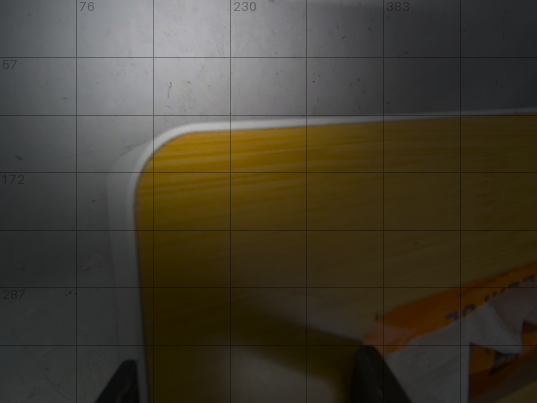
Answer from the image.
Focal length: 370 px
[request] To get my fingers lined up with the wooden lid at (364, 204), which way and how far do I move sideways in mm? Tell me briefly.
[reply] Should be 34 mm to the right.
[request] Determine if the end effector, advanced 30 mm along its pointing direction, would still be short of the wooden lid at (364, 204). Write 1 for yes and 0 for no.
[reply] 0
